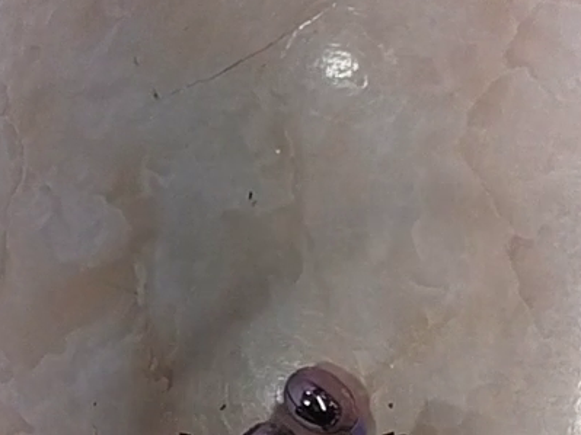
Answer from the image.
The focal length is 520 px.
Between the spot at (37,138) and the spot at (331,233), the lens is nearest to the spot at (331,233).
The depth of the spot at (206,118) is 6 in.
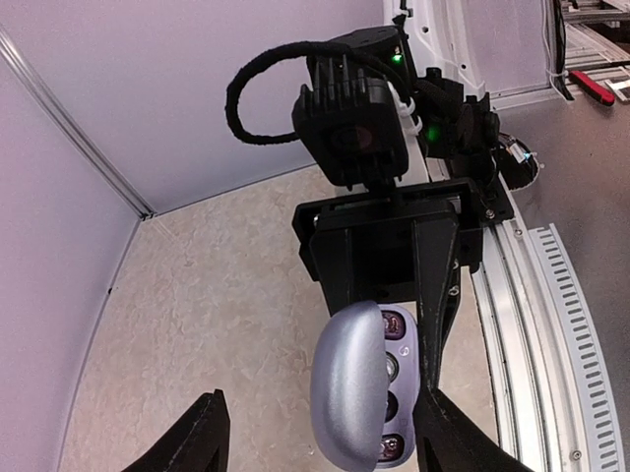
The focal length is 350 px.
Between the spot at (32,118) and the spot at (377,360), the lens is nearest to the spot at (377,360).
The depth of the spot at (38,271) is 21 in.
